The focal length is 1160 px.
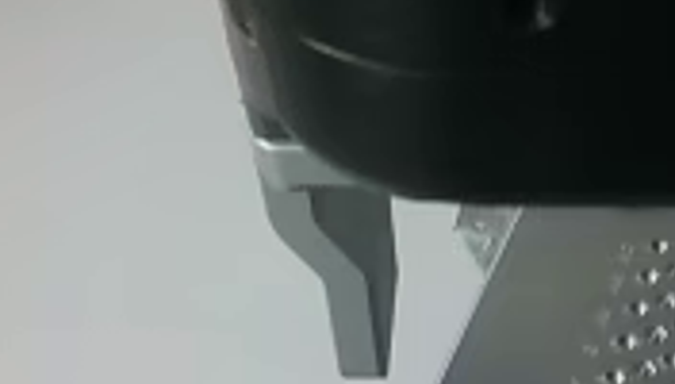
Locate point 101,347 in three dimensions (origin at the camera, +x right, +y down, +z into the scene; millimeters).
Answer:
(-86, 58, 443)

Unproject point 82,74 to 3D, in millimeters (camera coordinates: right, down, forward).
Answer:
(-112, -51, 551)

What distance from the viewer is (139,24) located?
1.910ft

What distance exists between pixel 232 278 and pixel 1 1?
19.8cm

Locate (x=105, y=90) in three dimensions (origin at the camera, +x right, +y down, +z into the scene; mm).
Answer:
(-101, -44, 546)

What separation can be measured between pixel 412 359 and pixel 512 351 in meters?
0.039

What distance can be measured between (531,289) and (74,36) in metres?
0.246

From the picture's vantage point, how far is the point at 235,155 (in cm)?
52.6

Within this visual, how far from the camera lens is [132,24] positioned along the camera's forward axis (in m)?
0.582

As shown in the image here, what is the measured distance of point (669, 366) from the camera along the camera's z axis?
17.80 inches

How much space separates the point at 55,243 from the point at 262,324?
0.286ft

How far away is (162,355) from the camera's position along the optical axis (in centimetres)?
44.3

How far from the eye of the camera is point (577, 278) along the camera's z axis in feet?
1.578

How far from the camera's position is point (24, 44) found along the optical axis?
1.847ft

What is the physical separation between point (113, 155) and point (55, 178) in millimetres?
26

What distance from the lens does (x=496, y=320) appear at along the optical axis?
0.461 m

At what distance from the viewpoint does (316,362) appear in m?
0.447
